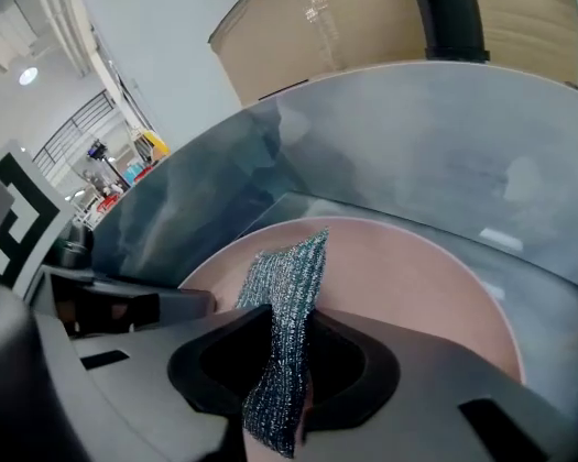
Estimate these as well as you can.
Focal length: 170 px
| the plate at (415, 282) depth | 100 millimeters |
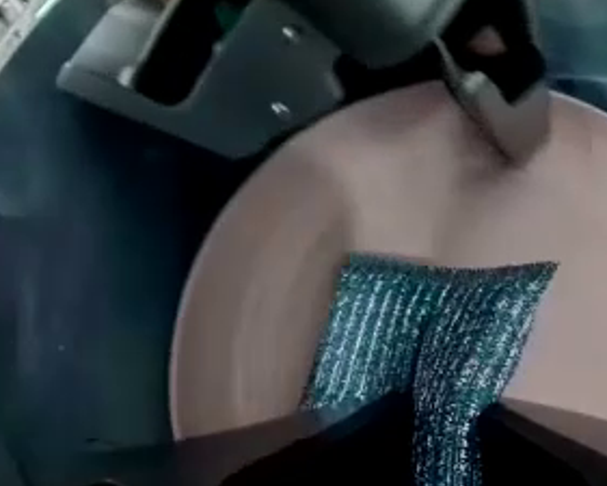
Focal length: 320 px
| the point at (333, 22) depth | 63 millimeters |
